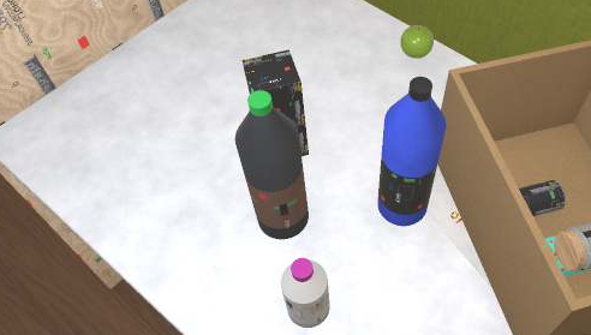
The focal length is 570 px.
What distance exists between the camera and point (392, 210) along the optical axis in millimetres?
927

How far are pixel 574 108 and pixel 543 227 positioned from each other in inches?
9.68

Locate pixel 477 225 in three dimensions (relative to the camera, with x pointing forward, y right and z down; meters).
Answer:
(0.885, 0.292, 0.093)

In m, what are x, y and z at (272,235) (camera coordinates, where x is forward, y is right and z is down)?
(0.961, -0.038, 0.115)

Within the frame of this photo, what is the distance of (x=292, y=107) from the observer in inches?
36.80

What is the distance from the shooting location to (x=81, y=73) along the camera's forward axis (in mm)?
1213

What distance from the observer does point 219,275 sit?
3.077 ft

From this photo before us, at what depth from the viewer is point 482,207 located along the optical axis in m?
0.846

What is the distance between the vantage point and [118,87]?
1185 millimetres

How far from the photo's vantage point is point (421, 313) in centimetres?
87.1

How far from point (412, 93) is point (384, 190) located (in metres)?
0.221

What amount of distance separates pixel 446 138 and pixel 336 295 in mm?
320

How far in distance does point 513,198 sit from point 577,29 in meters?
0.653

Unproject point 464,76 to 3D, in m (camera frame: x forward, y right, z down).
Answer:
(0.858, 0.262, -0.142)

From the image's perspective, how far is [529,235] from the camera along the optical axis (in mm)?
704

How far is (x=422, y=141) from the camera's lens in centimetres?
76.0
